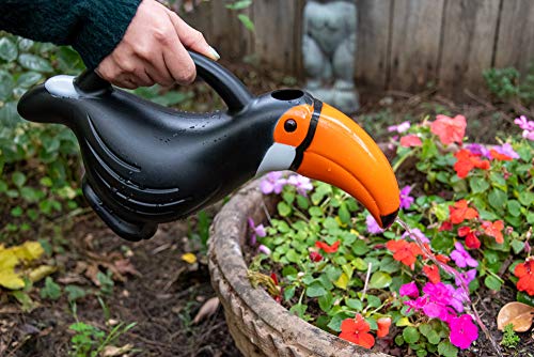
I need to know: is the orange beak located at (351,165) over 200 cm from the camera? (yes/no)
no
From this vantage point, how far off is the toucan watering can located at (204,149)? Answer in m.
0.952 m
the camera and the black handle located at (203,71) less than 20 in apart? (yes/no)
no
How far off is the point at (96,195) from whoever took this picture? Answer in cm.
100.2 cm
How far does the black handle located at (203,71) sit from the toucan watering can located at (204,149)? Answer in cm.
7.7 cm
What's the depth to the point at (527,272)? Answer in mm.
1100 mm
